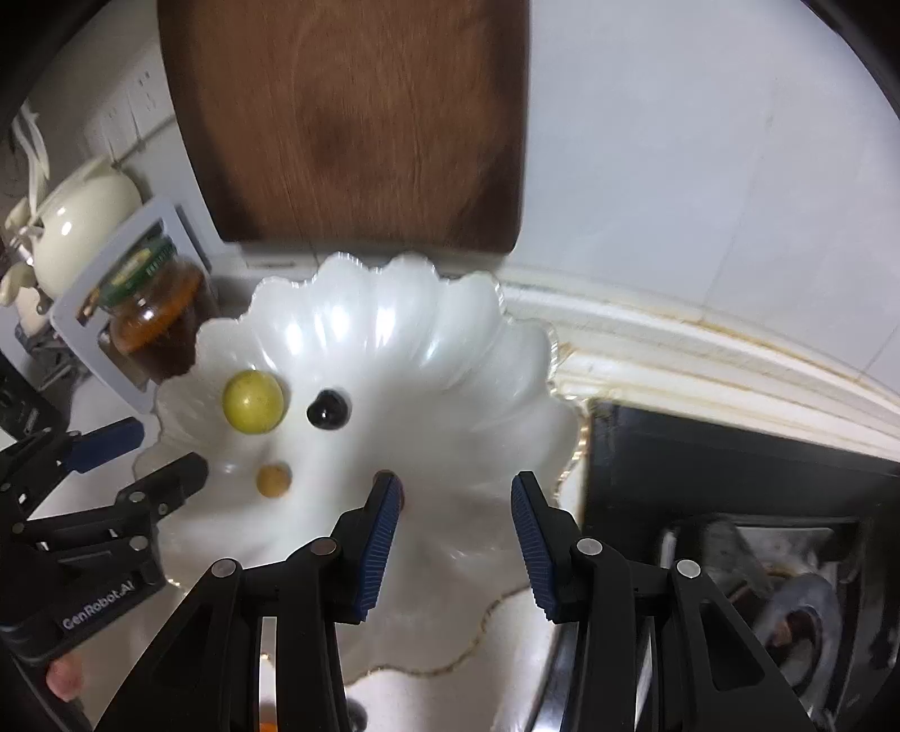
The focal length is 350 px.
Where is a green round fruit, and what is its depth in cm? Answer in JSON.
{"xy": [253, 401], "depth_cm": 21.2}
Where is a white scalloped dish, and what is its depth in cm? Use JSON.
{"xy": [405, 315], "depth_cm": 26.6}
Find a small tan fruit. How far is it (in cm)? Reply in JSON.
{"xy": [273, 479], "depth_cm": 20.7}
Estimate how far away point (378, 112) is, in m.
0.143
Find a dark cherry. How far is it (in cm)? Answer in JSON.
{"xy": [328, 409], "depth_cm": 22.4}
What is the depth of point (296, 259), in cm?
29.9
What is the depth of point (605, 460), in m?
0.217
